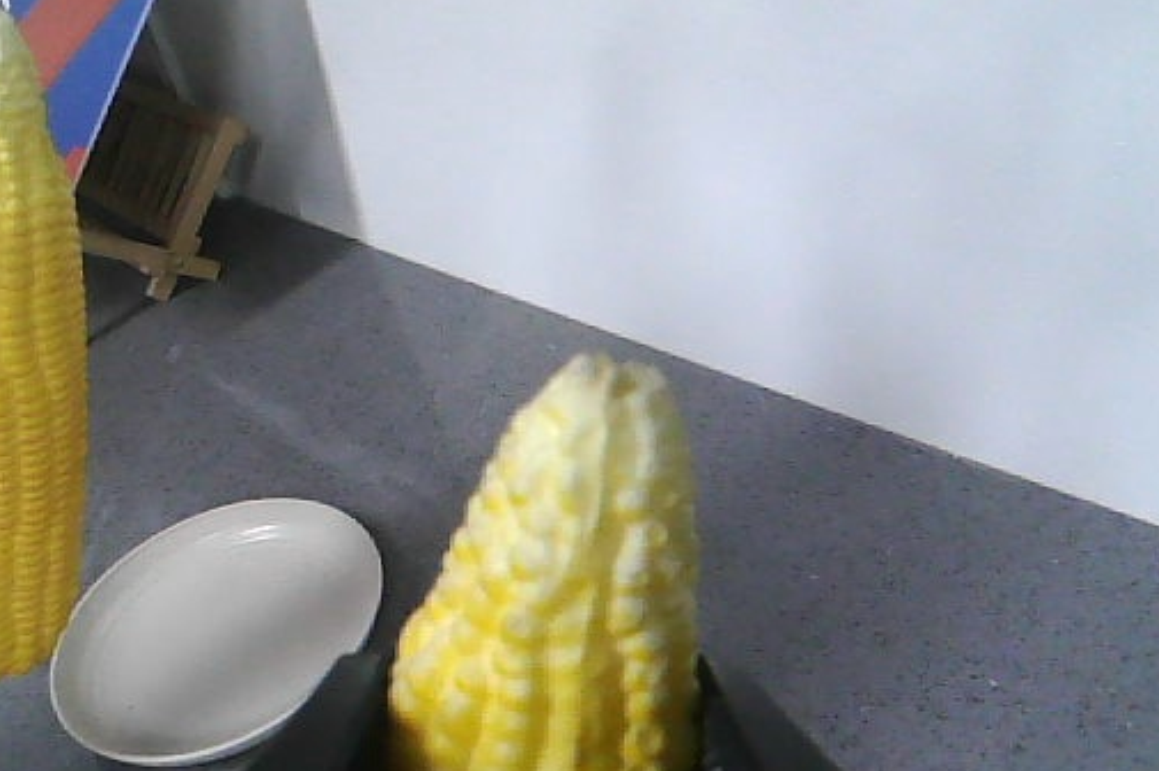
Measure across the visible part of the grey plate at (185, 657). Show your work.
Actual size: about 20.1 cm
Opposite edges: (92, 751), (335, 507)
Size in pixels = sqrt((335 - 92)^2 + (751 - 507)^2) = 344 px
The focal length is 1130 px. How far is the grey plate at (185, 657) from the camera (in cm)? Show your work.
Depth = focal length * actual size / size in pixels = 1130 * 20.1 / 344 = 66.0 cm
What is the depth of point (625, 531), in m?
0.10
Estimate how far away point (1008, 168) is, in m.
0.56
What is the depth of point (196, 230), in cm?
106.6
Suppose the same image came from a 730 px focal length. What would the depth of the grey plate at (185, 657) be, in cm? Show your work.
Depth = focal length * actual size / size in pixels = 730 * 20.1 / 344 = 42.7 cm
